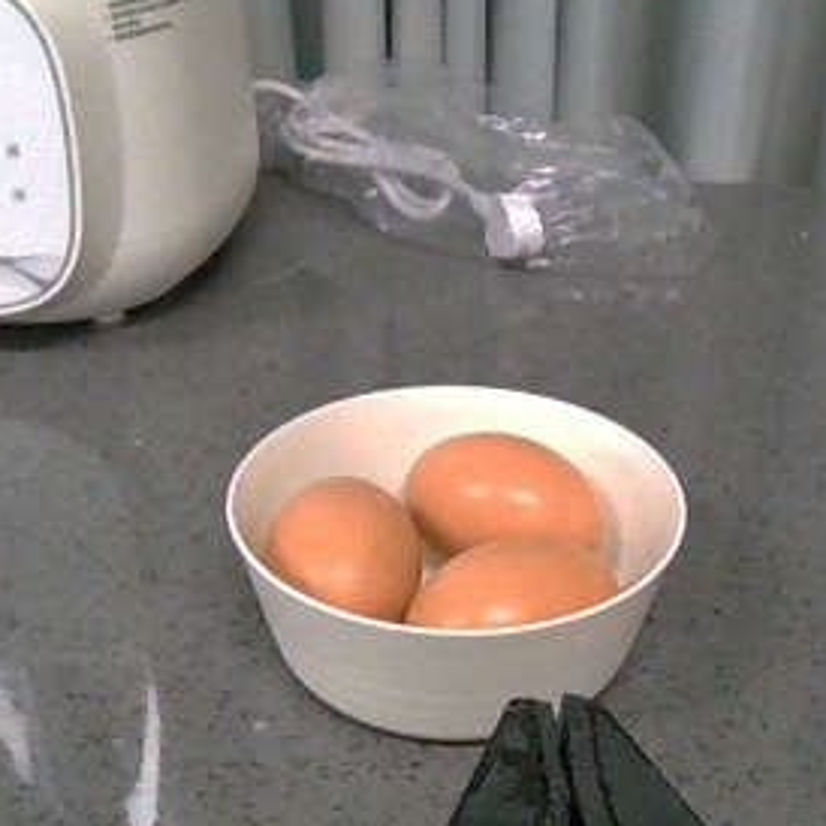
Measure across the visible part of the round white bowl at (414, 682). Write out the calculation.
True size ≈ 11.6 cm
Opposite edges: (269, 624), (671, 468)
Size in pixels = √((671 − 269)² + (624 − 468)²) = 431 px
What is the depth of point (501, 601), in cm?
28.0
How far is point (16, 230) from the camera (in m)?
0.451
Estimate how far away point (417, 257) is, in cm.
58.9
